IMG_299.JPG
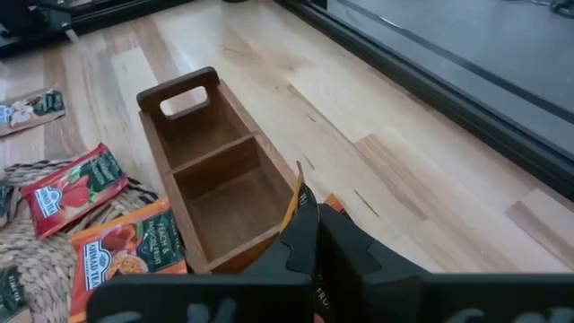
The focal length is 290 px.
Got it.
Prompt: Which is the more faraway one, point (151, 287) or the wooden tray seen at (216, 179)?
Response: wooden tray seen at (216, 179)

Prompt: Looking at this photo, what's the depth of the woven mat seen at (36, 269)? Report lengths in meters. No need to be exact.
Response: 0.21

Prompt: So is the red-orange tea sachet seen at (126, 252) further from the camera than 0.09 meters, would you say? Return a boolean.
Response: true

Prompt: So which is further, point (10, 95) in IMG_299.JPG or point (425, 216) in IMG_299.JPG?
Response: point (10, 95) in IMG_299.JPG

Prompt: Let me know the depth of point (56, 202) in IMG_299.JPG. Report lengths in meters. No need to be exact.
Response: 0.24

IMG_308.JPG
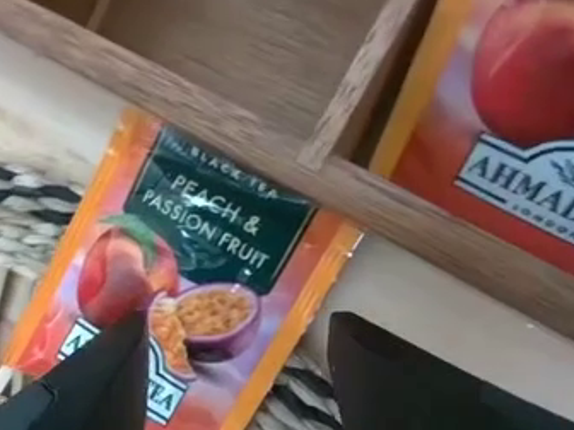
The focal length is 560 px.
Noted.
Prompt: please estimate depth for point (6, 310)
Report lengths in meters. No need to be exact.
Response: 0.15

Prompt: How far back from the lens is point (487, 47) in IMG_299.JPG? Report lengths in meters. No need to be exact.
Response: 1.81

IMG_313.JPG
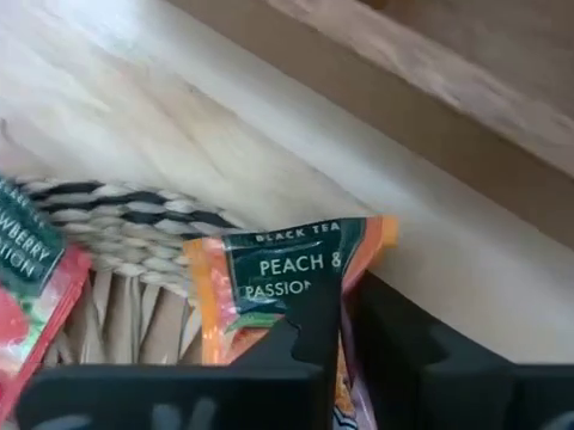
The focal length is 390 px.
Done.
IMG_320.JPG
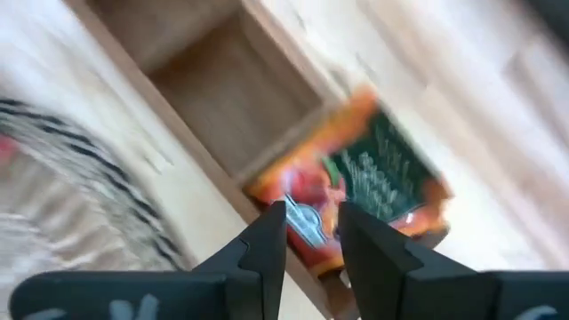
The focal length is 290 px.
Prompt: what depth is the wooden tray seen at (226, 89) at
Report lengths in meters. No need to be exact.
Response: 0.19

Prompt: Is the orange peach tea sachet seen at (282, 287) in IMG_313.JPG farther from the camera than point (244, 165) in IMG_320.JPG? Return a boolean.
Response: false

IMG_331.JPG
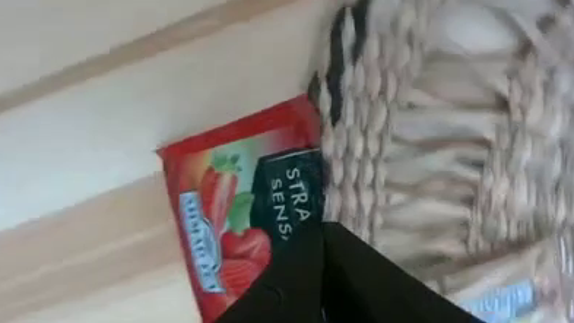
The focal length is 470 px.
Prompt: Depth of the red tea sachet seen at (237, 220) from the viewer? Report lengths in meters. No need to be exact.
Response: 0.14

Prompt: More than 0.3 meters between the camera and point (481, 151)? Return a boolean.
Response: false

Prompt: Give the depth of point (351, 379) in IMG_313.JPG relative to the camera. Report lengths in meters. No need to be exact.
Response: 0.10

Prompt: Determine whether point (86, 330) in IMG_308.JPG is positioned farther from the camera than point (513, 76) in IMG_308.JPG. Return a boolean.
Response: true

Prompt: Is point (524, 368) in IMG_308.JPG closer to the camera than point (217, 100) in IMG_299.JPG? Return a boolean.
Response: true

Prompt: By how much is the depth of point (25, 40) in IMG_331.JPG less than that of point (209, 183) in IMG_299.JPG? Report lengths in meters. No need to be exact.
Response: 0.08

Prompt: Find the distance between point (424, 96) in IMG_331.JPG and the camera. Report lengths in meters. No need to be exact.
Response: 0.15

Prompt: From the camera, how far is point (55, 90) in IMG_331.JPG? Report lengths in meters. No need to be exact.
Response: 0.15

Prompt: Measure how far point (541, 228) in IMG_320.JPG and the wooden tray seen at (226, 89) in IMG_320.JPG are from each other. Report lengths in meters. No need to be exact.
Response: 0.24

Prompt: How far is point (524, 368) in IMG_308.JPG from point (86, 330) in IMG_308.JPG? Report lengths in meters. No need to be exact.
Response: 0.10

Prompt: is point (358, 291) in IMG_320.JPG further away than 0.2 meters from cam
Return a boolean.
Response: false

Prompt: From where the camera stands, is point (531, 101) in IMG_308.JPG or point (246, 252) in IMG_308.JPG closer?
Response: point (531, 101) in IMG_308.JPG

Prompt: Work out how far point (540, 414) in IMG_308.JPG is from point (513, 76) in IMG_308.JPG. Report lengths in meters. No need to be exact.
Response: 0.05

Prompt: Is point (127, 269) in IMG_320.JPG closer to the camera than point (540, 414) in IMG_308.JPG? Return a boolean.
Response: false

